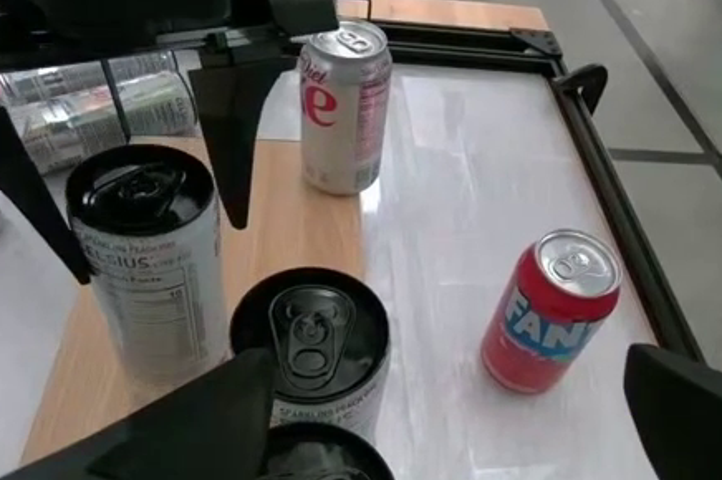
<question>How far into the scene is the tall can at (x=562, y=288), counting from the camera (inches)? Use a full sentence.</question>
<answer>The estimated depth of the tall can at (x=562, y=288) from the camera is 12.4 in.</answer>
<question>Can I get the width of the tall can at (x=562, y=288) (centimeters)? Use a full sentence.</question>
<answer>The tall can at (x=562, y=288) is roughly 5.9 cm across.</answer>
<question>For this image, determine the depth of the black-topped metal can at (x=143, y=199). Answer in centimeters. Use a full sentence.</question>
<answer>The range from the camera to the black-topped metal can at (x=143, y=199) is 20.8 cm.</answer>
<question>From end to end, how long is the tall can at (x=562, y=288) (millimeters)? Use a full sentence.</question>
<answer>Lengthwise, the tall can at (x=562, y=288) comes in at around 122 mm.</answer>
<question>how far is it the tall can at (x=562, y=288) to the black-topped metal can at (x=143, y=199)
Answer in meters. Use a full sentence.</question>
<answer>The black-topped metal can at (x=143, y=199) lies at a distance from the tall can at (x=562, y=288) of about 0.225 m.</answer>
